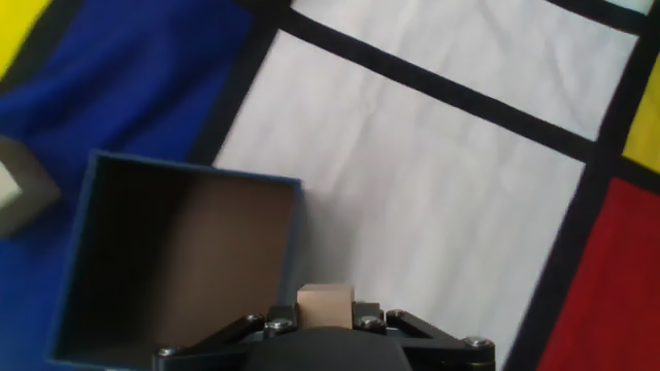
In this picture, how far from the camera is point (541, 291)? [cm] 38.5 centimeters.
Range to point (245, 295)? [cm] 37.4 centimeters.
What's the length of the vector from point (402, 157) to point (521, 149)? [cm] 10.1 centimeters.
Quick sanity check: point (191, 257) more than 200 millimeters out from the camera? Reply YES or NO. YES.
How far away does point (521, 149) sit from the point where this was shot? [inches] 15.6 inches.
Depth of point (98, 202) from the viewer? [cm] 35.5 centimeters.
